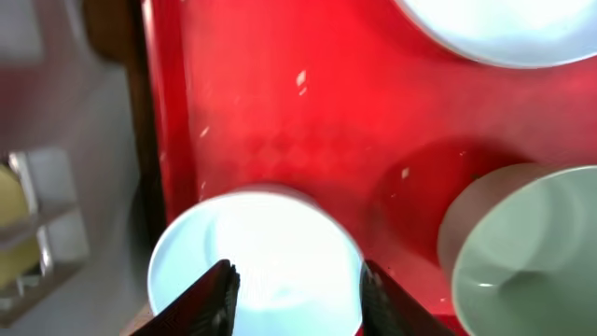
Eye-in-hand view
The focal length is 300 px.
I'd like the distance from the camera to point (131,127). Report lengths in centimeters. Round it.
18 cm

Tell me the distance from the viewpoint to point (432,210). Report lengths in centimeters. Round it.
20 cm

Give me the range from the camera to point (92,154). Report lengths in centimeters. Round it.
16 cm

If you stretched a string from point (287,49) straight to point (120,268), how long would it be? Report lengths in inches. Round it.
7 in

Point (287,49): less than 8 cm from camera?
No

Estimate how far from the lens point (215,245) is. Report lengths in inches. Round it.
8 in

